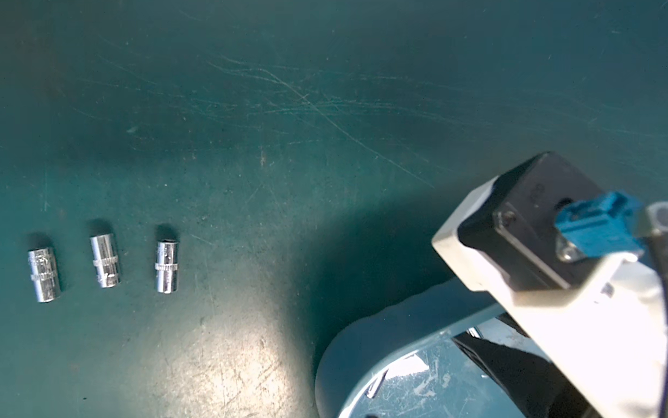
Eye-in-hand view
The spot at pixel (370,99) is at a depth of 0.213 m.
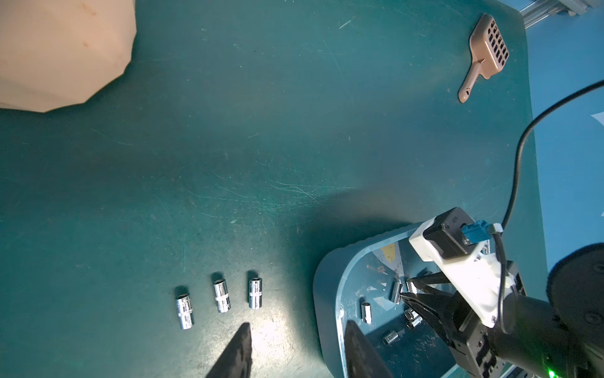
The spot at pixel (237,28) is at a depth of 0.209 m.
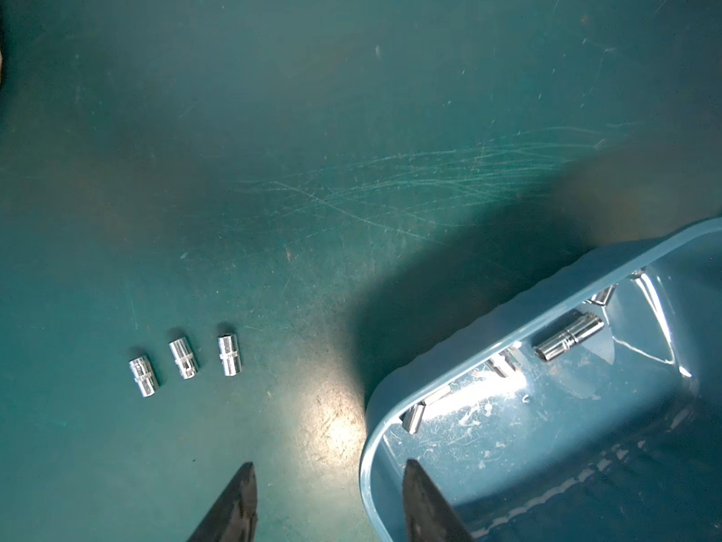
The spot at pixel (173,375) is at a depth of 0.202 m.
